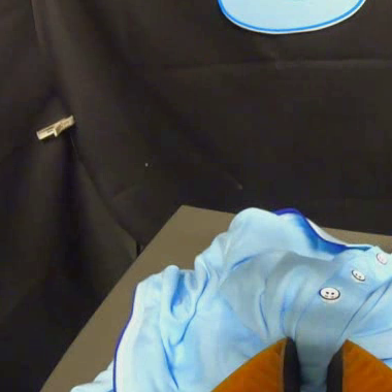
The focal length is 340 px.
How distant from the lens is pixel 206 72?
2.324 ft

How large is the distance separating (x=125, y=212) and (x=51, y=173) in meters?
0.299

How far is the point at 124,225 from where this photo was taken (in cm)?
117.9

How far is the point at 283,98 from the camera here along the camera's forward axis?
2.160ft

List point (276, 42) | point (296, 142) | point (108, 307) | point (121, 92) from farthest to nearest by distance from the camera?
1. point (121, 92)
2. point (296, 142)
3. point (276, 42)
4. point (108, 307)

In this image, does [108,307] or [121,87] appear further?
[121,87]

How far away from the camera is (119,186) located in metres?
1.084

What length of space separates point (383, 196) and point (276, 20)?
1.654ft

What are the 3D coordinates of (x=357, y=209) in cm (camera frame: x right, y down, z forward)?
(38.3, 3.6, 74.3)

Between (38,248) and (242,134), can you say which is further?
(38,248)

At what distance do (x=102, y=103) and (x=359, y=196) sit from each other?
2.483 ft

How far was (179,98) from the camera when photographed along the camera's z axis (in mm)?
793

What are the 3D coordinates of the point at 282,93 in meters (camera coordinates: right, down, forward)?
(0.165, -0.244, 0.653)

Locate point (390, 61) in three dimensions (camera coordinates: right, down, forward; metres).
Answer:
(0.330, -0.291, 0.495)

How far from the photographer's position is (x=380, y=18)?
0.455 metres

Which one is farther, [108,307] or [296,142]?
[296,142]

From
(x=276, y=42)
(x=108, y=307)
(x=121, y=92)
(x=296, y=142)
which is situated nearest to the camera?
(x=108, y=307)

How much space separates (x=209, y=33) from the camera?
639 mm

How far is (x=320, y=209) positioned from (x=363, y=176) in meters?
0.165

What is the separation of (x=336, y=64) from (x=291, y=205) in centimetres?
43.1

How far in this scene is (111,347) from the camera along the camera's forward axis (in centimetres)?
23.1

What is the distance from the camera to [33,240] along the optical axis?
3.288ft

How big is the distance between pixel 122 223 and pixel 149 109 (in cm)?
48.9
